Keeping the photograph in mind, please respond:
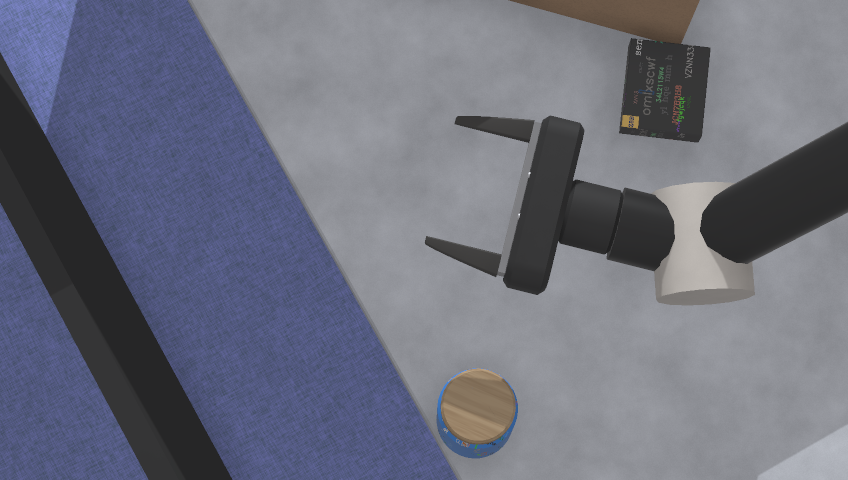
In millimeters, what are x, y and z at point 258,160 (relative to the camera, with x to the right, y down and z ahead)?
(-204, -98, 2566)

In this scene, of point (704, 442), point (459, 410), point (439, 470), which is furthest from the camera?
point (439, 470)

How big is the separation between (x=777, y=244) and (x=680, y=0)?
0.805 ft

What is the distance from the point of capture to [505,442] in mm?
1756

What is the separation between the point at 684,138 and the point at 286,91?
35.1cm

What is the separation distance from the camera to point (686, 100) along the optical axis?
181.1cm

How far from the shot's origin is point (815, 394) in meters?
1.787

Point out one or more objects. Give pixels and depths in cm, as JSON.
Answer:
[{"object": "box", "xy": [665, 90], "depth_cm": 181.2}]

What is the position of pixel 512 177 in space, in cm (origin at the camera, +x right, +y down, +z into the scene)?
(7.7, -5.5, 182.4)

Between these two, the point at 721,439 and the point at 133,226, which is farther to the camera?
the point at 133,226

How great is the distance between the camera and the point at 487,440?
1667 millimetres

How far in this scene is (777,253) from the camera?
1811mm

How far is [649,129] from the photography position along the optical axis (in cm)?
180.6

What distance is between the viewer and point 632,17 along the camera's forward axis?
5.918 ft

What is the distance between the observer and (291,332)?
8.285 ft

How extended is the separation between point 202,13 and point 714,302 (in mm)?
528

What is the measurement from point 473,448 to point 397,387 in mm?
831

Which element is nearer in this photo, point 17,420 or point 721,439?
point 721,439
